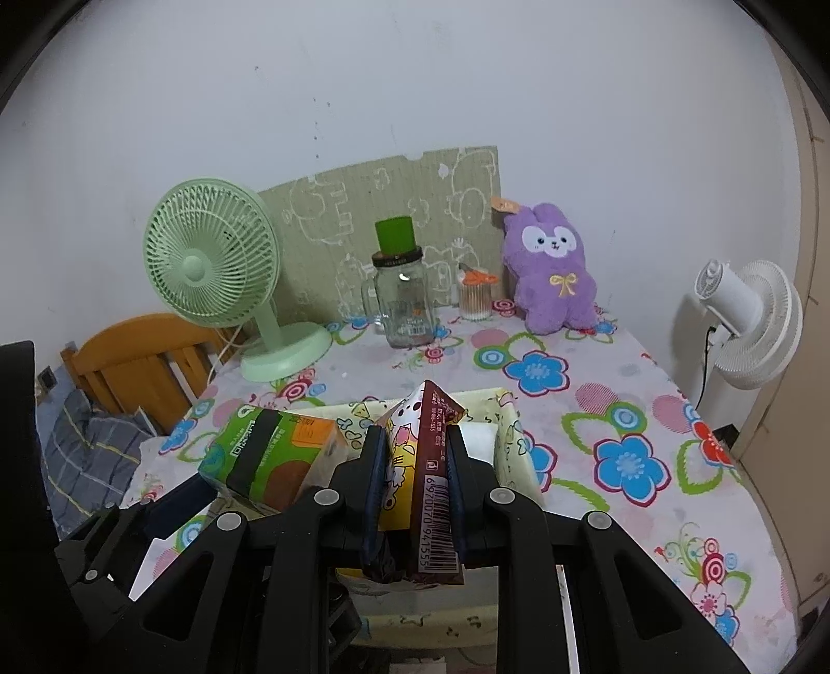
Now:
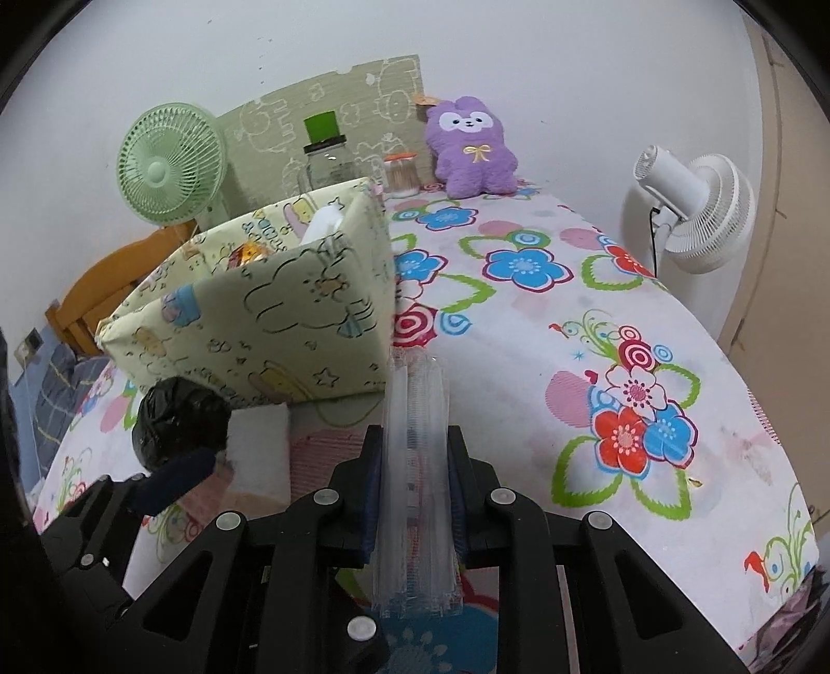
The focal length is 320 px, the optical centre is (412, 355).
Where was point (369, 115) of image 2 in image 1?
[439, 214]
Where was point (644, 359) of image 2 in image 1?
[717, 572]
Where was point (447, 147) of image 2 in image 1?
[531, 273]
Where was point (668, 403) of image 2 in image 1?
[726, 608]
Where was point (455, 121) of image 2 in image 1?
[540, 239]
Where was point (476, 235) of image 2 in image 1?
[577, 411]
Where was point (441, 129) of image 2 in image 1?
[525, 249]
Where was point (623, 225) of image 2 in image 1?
[673, 332]
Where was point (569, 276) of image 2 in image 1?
[668, 478]
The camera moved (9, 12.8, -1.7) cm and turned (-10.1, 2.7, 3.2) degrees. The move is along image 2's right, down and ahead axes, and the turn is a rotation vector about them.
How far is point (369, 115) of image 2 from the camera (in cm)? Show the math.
Same point in image 1: (439, 214)
Lens distortion: too large to triangulate
Estimated depth ≈ 47.8 cm
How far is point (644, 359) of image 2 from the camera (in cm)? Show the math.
Same point in image 1: (717, 572)
Lens distortion: too large to triangulate
Estimated depth ≈ 16.5 cm
